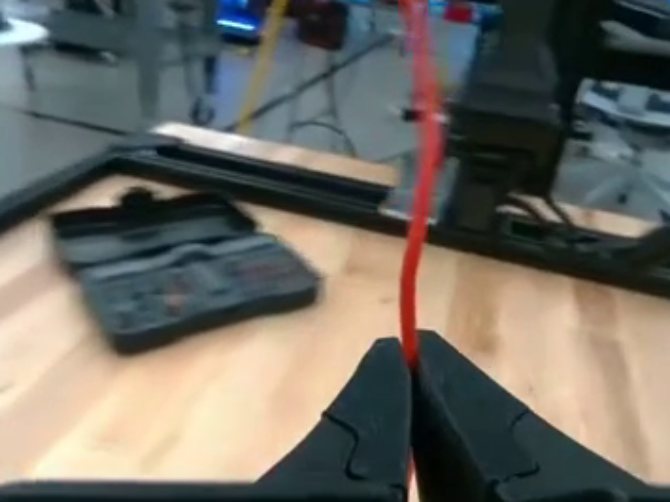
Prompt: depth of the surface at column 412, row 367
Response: 9.0 cm

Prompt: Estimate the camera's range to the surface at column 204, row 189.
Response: 60.6 cm

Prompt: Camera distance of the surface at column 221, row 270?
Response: 45.0 cm

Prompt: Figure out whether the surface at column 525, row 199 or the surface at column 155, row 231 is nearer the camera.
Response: The surface at column 155, row 231

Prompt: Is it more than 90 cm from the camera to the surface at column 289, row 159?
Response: No

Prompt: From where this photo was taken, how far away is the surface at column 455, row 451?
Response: 7.0 cm

